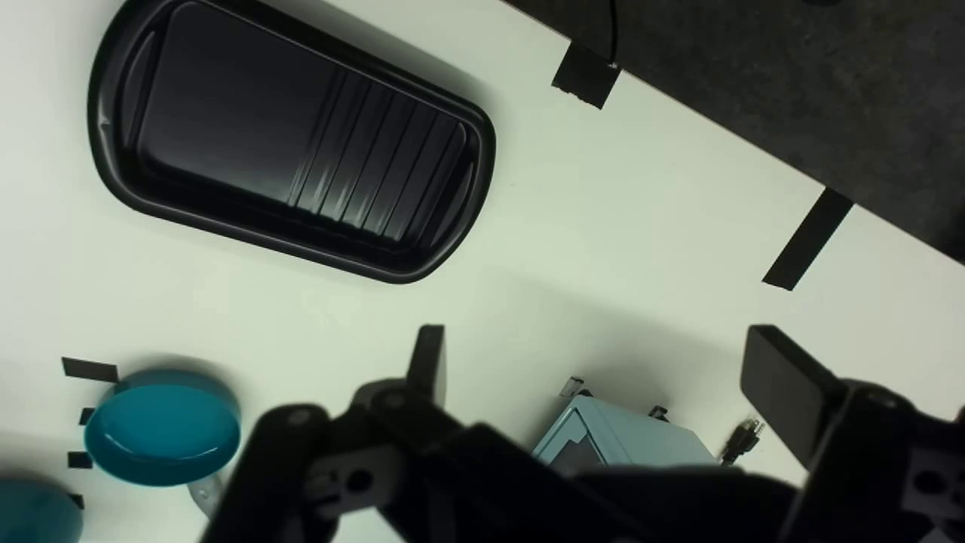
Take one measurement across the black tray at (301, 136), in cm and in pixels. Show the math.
Real size ≈ 15.2 cm
Opposite edges: (257, 245), (318, 30)
Size in pixels = sqrt((318 - 257)^2 + (245 - 30)^2) = 223 px
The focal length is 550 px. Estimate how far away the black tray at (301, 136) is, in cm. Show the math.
Distance from the camera = focal length * real size / size in pixels = 550 * 15.2 / 223 = 37.5 cm
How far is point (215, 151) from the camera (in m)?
0.39
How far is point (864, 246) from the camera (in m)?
0.62
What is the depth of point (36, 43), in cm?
32.8
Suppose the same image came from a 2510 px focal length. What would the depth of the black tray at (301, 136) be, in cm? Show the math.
Distance from the camera = focal length * real size / size in pixels = 2510 * 15.2 / 223 = 171.1 cm
